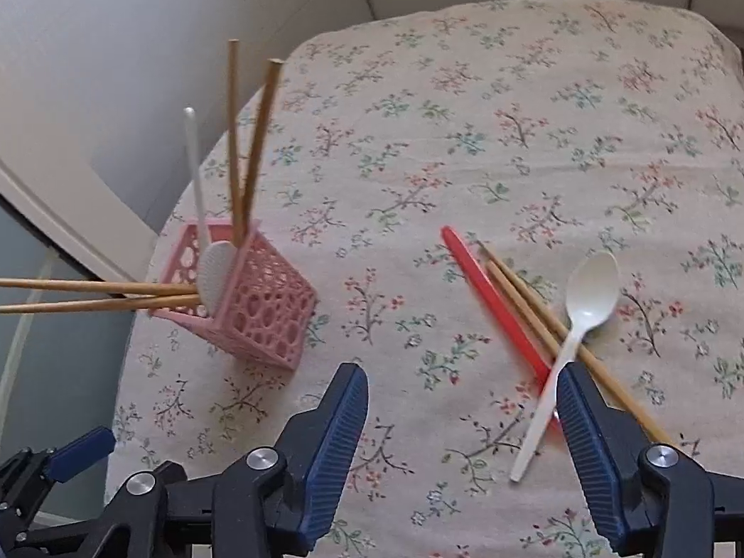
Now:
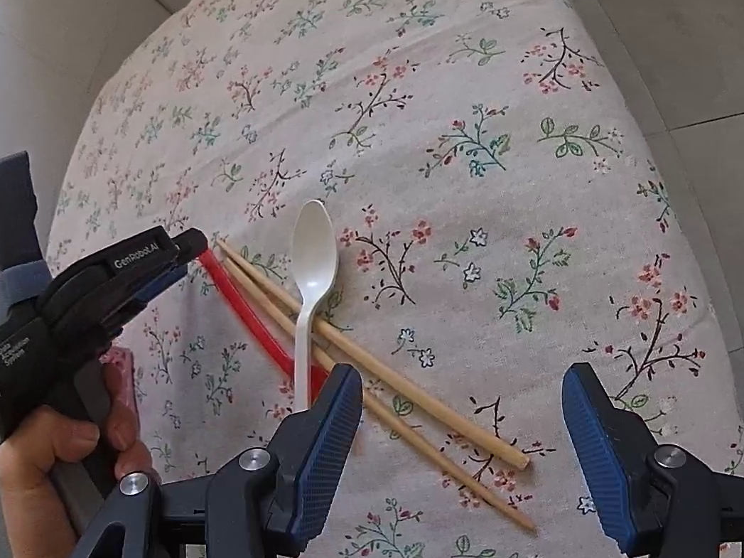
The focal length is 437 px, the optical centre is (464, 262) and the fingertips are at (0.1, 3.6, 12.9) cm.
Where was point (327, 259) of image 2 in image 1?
[604, 300]
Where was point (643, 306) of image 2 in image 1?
out of view
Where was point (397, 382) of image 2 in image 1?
[637, 408]
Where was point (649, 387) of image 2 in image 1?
out of view
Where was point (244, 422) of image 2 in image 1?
[459, 405]
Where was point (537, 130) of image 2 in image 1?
out of view
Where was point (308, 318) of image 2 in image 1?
[577, 340]
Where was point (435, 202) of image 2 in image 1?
[688, 292]
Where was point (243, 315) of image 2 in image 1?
[497, 314]
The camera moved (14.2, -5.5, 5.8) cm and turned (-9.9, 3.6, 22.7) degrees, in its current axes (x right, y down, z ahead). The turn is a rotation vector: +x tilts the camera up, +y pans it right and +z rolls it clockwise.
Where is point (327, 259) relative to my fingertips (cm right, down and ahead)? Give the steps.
Match in image 1: (604, 300)
Lens distortion: small
Corrected for the turn = (604, 300) rotated by (9.9, -3.6, -22.7) degrees = (565, 175)
Disparity in x = 565 - 327 = 238 px
Pixels from centre = 565 - 464 = 101 px
Depth = (focal length * move right - pixels from centre * move ahead) / disparity = (437 * 14.2 - 101 * 5.8) / 238 = (6205.4 - 585.8) / 238 = 5619.6 / 238 = 23.6 cm
Right of the camera ≈ -7.7 cm
Down from the camera ≈ -0.2 cm
Offset = (right, down, depth) - fingertips = (-7.7, -0.2, 23.6) - (0.1, 3.6, 12.9) = (-7.8, -3.8, 10.7) cm
If I closed now, would that point be between the fingertips? no
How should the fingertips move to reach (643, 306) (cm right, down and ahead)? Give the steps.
Match in image 1: out of view, so can't triangulate
Depth by eye ≈ 18.3 cm
Right of the camera ≈ 8.0 cm
Down from the camera ≈ 2.0 cm
Offset = (right, down, depth) - fingertips = (8.0, 2.0, 18.3) - (0.1, 3.6, 12.9) = (7.9, -1.6, 5.4) cm
If I closed now, would that point be between the fingertips? no
